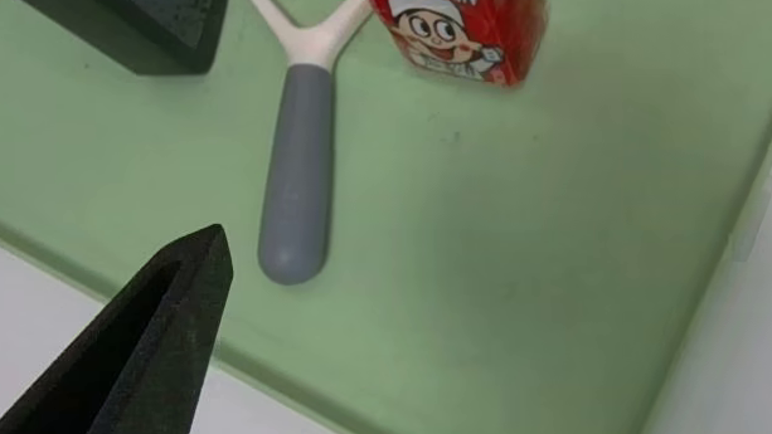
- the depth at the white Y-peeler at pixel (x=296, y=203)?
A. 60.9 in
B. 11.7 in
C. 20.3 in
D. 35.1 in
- B
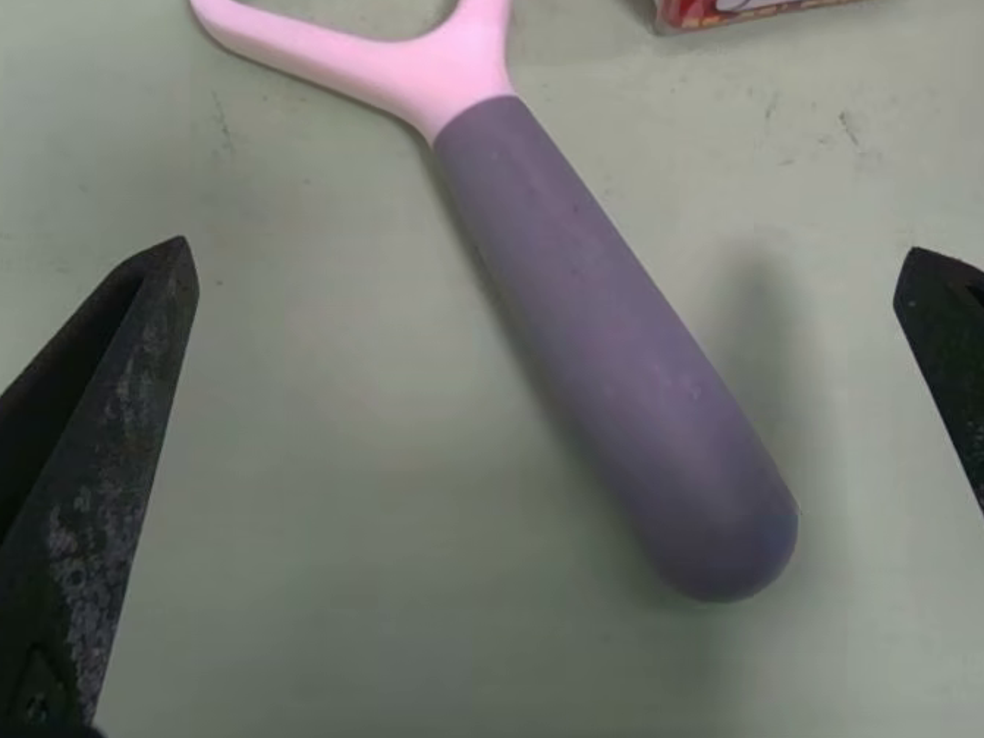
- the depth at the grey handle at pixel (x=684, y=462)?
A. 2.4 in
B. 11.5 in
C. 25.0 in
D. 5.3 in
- D
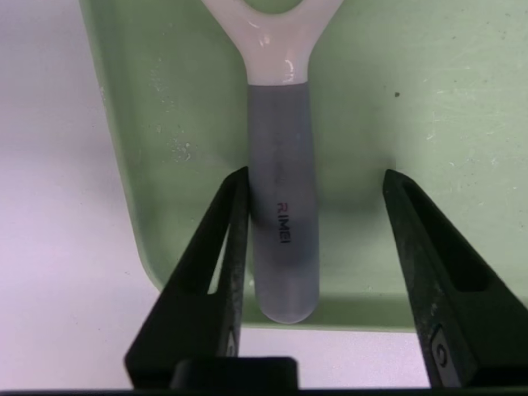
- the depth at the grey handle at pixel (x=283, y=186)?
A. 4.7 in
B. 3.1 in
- A
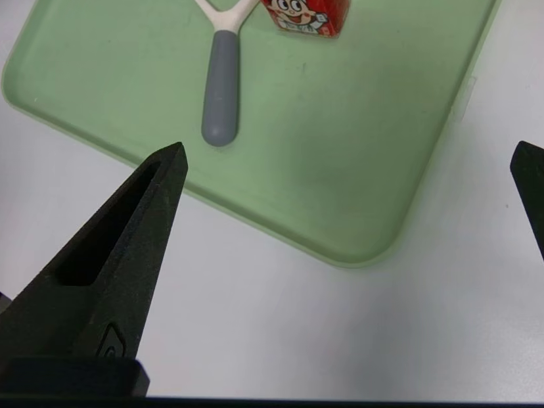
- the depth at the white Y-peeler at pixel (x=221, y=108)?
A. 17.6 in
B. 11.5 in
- B
